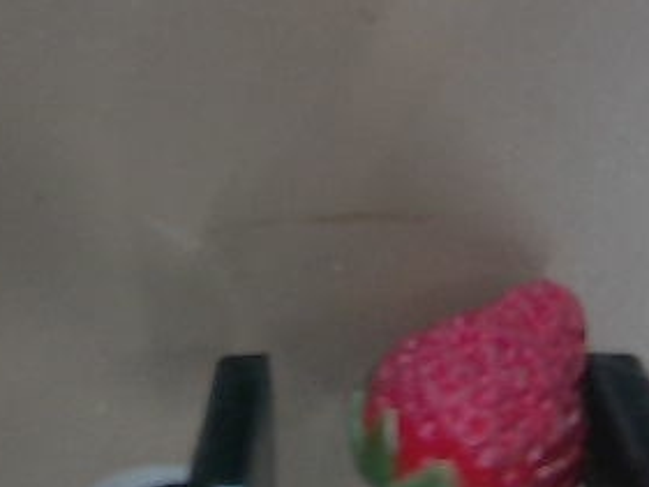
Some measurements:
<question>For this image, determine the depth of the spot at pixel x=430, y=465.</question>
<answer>From the viewpoint of this photo, the spot at pixel x=430, y=465 is 14.1 cm away.</answer>
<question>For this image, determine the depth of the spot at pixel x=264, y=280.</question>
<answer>From the viewpoint of this photo, the spot at pixel x=264, y=280 is 15.3 cm away.</answer>
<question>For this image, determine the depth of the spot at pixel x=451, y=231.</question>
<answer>From the viewpoint of this photo, the spot at pixel x=451, y=231 is 15.2 cm away.</answer>
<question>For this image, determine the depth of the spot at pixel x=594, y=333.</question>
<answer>From the viewpoint of this photo, the spot at pixel x=594, y=333 is 16.4 cm away.</answer>
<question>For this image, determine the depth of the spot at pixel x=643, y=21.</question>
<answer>From the viewpoint of this photo, the spot at pixel x=643, y=21 is 13.9 cm away.</answer>
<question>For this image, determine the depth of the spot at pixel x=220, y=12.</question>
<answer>From the viewpoint of this photo, the spot at pixel x=220, y=12 is 13.2 cm away.</answer>
